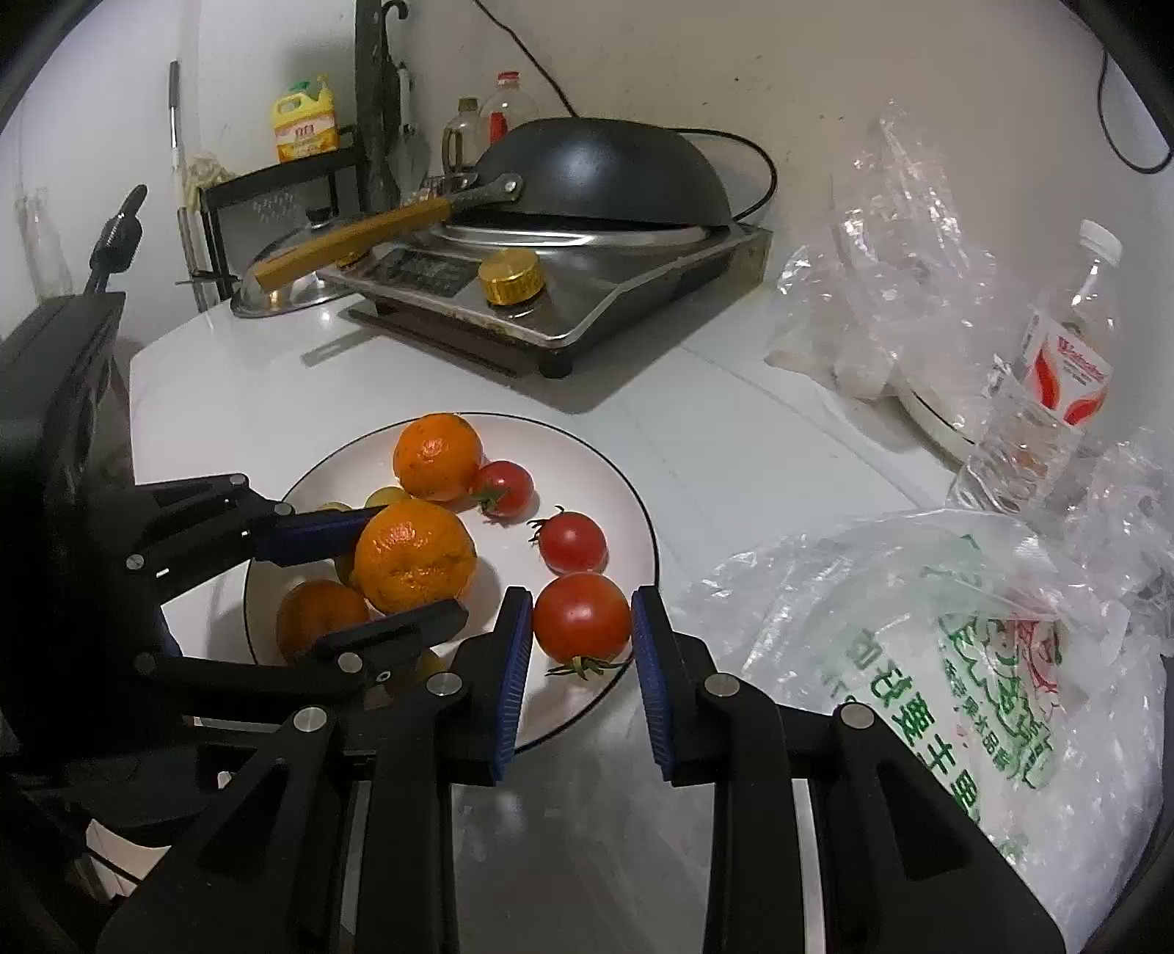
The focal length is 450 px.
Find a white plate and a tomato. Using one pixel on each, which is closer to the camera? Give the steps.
White plate: at (572, 475), depth ≈ 21.8 cm
Tomato: at (572, 544), depth ≈ 18.2 cm
Comparison: 18.2 < 21.8
Closer to the camera: tomato
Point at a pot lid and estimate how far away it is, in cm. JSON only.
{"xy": [250, 303], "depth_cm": 47.5}
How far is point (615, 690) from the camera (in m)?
0.161
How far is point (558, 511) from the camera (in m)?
0.216
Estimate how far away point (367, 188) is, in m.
0.787
